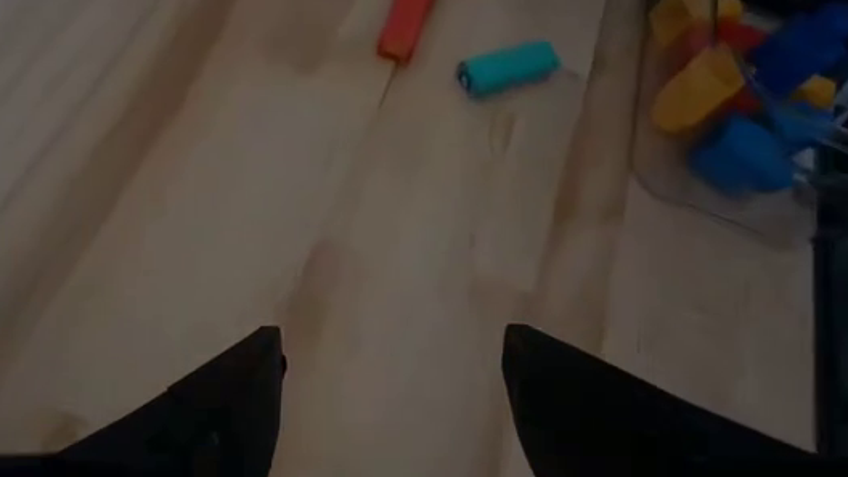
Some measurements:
> fingers -> the teal bar seen at x=506, y=66: lateral, vertical, depth? Use metres. Just the number. Count right and down and forward as positive.
+0.097, -0.060, +0.292
> How far in front of the end effector tip, along its axis, is the red bar seen at x=408, y=13? Use metres. Just the number.
0.310
> Before grasping the red bar seen at x=408, y=13, what lateral and vertical alignment move is needed? Use metres. Just the number. Positive means right and down.
+0.029, -0.096
